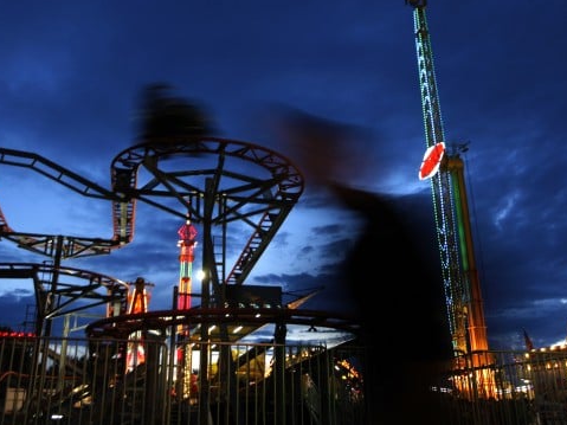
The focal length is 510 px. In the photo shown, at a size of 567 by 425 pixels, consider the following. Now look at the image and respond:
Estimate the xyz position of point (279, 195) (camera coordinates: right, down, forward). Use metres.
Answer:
(-0.15, -0.64, 19.74)

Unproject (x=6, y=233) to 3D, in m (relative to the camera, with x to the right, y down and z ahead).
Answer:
(-16.10, 1.24, 29.06)

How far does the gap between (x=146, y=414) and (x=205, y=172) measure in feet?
35.9

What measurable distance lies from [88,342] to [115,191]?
1058 centimetres

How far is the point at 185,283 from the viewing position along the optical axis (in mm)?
43707

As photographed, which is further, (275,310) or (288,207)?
(288,207)

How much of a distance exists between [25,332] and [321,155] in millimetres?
25345

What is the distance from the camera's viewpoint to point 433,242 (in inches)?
196

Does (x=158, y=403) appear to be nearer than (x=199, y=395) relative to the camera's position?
Yes

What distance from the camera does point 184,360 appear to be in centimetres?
995

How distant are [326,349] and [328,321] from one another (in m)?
1.92

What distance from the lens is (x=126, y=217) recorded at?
31.9 m

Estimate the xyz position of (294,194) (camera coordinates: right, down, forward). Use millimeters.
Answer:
(400, -687, 19722)

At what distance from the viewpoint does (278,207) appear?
1989 cm

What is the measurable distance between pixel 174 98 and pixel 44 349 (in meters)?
7.76

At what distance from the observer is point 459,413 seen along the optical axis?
31.2 feet

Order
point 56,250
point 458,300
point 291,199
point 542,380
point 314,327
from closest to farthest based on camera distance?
point 542,380, point 314,327, point 291,199, point 56,250, point 458,300

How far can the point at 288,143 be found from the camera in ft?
18.8

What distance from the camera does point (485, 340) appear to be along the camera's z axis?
43.5 meters

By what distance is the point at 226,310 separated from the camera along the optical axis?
33.3 ft

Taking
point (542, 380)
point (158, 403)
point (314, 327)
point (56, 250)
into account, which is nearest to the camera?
point (158, 403)

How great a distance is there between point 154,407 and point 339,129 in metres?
5.11

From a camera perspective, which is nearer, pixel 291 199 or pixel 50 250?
pixel 291 199
